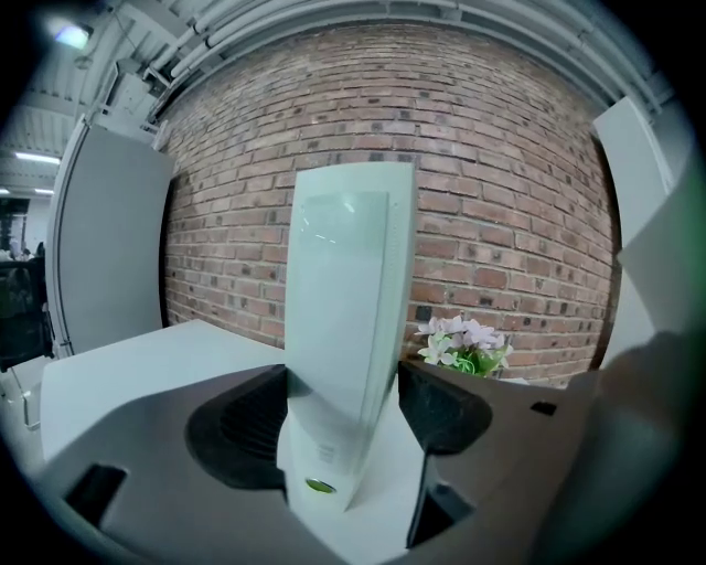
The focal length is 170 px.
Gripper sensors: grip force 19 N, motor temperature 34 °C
What's the depth to point x=361, y=180 (mm)?
About 64 millimeters from the camera.
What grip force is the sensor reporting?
The grip force is 19 N.
Say how far point x=338, y=287 is from the box at x=348, y=298. (in mm)
approx 6 millimeters
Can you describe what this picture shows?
A gripper with black pads is around a tall, pale box-shaped object over a white surface, with pink and white flowers and a brick wall behind it.
What's the camera's distance to point x=310, y=183 (mm)?
Approximately 72 millimeters.
Point x=227, y=310 vs the box at x=348, y=298: how much deeper into the scene is the first (mm)?
That's about 468 millimeters.
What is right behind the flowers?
The brick wall is behind the flowers.
